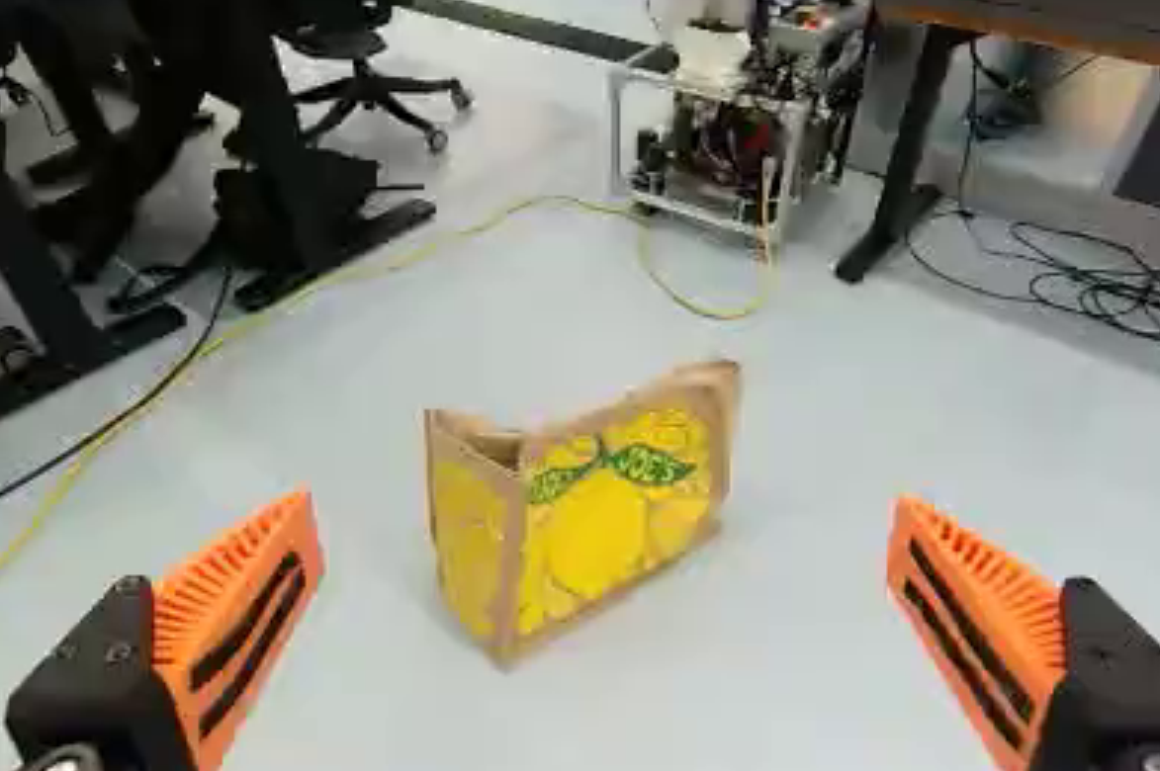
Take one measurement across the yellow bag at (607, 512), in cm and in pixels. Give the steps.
True span ≈ 45.0 cm
Opposite edges: (433, 542), (725, 492)
Apparent span = √((725 - 433)² + (542 - 492)²) = 296 px
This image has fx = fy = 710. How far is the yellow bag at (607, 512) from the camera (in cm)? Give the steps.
Depth = focal length × true span / apparent span = 710 × 45.0 / 296 = 107.9 cm
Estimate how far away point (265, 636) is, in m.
0.150
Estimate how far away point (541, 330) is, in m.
1.581
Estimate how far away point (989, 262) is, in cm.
179.1
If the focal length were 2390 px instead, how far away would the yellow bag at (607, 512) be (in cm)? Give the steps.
Depth = focal length × true span / apparent span = 2390 × 45.0 / 296 = 363.3 cm
